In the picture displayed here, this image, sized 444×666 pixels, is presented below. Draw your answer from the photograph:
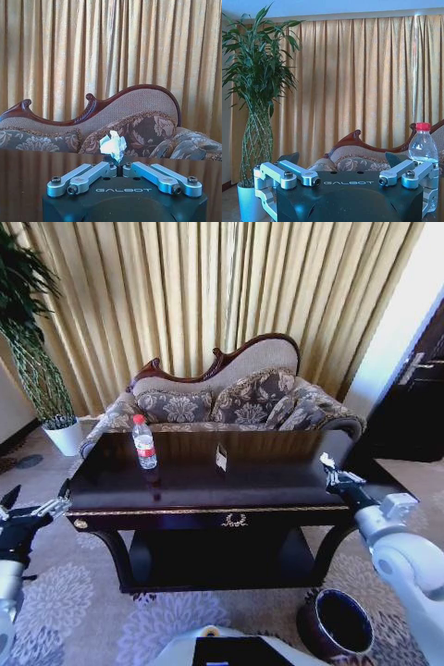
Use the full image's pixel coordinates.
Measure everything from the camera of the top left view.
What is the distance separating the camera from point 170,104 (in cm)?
175.9

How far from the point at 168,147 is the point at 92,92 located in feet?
4.062

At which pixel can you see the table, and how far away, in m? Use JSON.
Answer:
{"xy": [10, 195], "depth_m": 0.368}

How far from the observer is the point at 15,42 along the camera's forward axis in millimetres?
2228

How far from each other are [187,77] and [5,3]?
2.171 meters

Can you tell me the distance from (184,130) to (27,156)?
1.335m

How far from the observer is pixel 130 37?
7.429 ft

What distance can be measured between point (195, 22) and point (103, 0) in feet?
3.397

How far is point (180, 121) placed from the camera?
1817mm

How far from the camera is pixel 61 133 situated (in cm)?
162.6

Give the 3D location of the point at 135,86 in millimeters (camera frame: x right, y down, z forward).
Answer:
(219, -215, 1799)

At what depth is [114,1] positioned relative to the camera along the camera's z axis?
7.197ft

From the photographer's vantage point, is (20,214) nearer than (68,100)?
Yes

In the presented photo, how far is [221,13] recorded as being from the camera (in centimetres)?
227.3

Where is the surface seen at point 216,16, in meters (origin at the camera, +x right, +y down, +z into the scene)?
(1.162, -1.036, 2.253)

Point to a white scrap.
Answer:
(113, 144)

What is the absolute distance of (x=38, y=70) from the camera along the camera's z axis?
2.276 m

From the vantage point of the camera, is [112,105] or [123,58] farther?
[123,58]

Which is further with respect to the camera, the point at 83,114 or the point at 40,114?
the point at 40,114
